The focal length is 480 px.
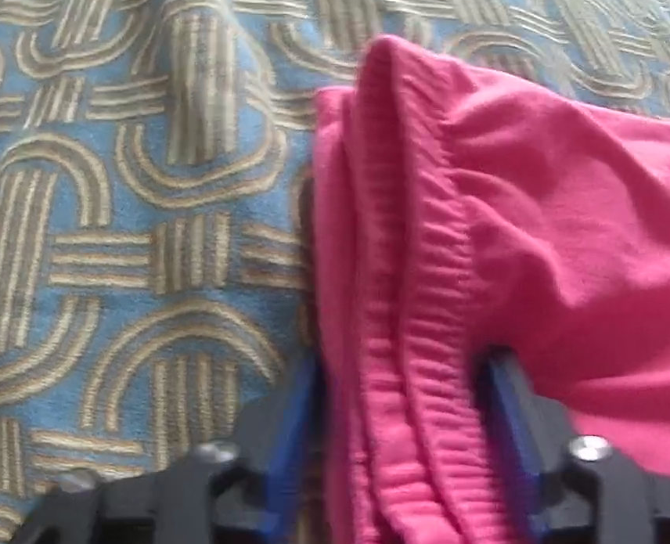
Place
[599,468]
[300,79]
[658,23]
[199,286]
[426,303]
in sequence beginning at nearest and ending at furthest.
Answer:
1. [599,468]
2. [426,303]
3. [199,286]
4. [300,79]
5. [658,23]

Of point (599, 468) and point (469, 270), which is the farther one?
point (469, 270)

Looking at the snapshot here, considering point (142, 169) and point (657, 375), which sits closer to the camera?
point (657, 375)

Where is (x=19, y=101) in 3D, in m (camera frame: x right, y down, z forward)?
(-0.121, -0.060, 0.145)

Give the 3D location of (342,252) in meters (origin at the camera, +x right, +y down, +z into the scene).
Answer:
(0.002, -0.005, 0.117)

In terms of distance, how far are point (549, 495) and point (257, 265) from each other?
0.095 meters

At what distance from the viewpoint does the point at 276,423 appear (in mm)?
90

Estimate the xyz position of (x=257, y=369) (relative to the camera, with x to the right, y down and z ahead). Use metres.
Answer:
(-0.021, 0.026, 0.125)

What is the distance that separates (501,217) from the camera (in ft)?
0.357

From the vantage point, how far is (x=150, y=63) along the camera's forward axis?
15.5cm

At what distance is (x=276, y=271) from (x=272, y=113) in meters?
0.055

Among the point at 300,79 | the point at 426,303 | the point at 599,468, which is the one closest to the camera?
the point at 599,468

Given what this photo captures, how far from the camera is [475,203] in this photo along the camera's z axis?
108 mm

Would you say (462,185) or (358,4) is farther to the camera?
(358,4)

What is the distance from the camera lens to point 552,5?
0.663ft

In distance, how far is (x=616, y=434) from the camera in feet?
0.356

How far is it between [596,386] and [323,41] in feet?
0.507

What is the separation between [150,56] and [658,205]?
0.600ft

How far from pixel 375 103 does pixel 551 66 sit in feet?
0.391

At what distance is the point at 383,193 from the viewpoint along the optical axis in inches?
4.33

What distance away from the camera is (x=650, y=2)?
22.8cm

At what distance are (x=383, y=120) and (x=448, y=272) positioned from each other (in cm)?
4.1

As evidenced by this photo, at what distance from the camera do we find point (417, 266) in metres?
0.103
